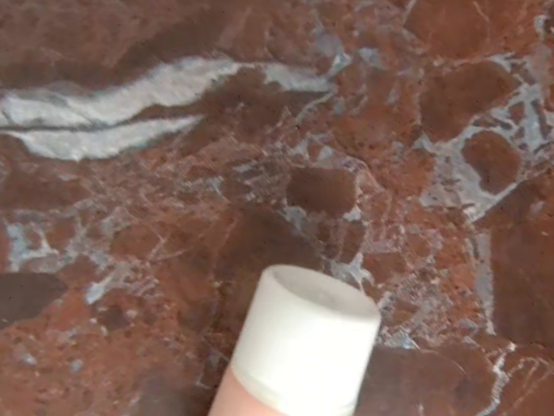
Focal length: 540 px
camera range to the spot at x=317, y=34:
15.6 cm.
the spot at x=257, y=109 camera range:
15.5 cm.
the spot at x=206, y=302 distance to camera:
15.7 cm.
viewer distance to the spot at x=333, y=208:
16.0 cm.
